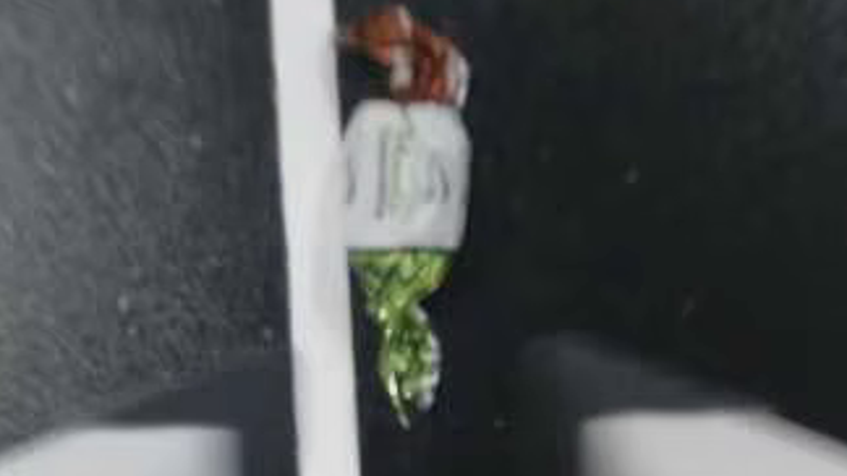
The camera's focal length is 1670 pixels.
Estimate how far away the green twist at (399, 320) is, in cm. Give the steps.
Actual size ≈ 2.5 cm
Edges: (399, 252), (399, 422)
Size in the image = 422 − 252 = 170 px
Distance = focal length × actual size ÷ size in the image = 1670 × 2.5 ÷ 170 = 24.6 cm
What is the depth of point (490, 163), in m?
0.248
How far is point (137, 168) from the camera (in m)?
0.249
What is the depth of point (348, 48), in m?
0.248
